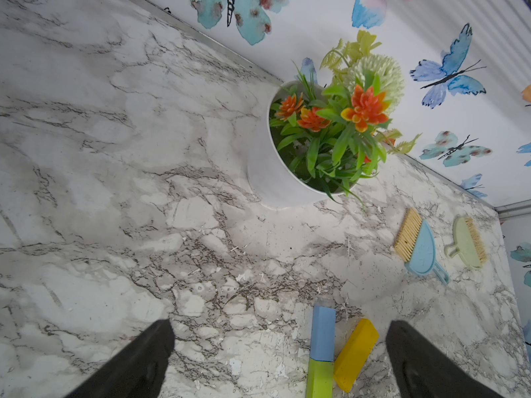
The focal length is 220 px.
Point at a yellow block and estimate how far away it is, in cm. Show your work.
Position in the image: (355, 353)
Edge pixels: (343, 348), (365, 360)
Size in pixels = sqrt((365 - 343)^2 + (360 - 348)^2) = 25 px
Actual size ≈ 3.6 cm
Distance = focal length * actual size / size in pixels = 220 * 3.6 / 25 = 31.7 cm
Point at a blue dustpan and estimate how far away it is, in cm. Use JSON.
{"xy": [421, 264], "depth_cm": 44.5}
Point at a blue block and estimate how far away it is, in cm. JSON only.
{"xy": [324, 315], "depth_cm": 30.8}
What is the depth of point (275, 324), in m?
0.289
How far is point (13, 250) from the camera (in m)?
0.199
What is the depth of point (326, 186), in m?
0.224
